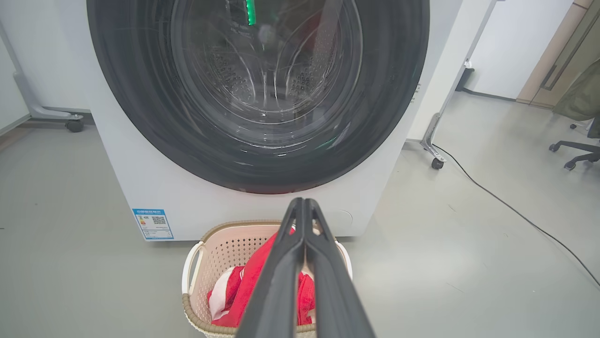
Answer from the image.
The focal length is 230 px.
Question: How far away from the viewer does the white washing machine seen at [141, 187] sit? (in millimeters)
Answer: approximately 470 mm

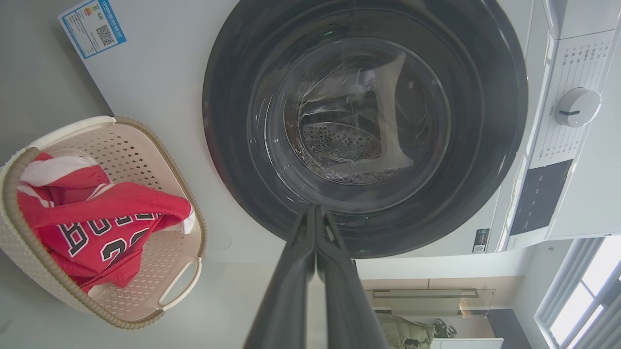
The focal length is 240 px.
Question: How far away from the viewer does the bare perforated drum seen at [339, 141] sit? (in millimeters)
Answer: approximately 418 mm

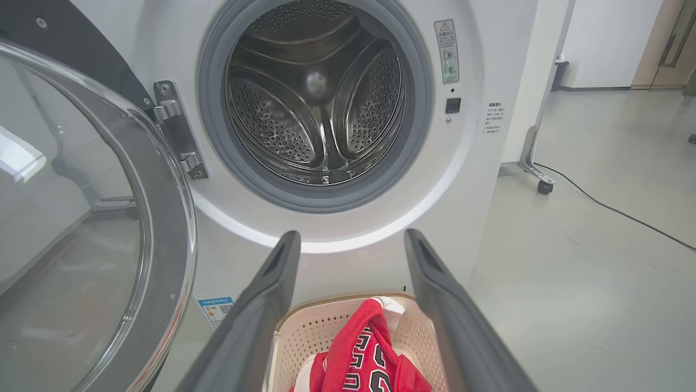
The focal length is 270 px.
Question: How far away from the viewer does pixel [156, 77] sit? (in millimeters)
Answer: approximately 307 mm

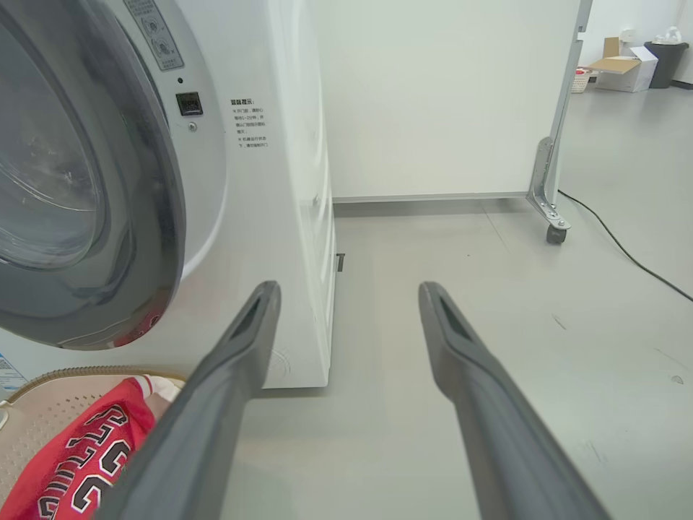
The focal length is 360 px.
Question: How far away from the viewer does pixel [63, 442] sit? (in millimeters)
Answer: approximately 359 mm

